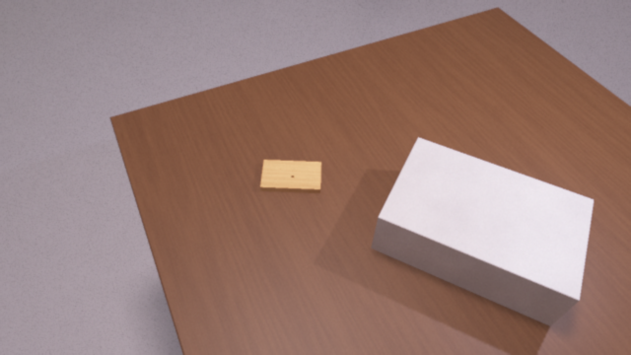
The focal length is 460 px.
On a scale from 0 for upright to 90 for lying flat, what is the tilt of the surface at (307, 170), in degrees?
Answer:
about 90°
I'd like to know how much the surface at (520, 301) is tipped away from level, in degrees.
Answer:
about 90°
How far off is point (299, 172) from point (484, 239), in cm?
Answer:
about 27 cm
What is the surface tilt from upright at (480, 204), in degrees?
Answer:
about 90°
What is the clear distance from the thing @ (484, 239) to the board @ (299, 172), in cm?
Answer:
about 10 cm
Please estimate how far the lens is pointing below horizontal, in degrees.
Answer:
about 51°
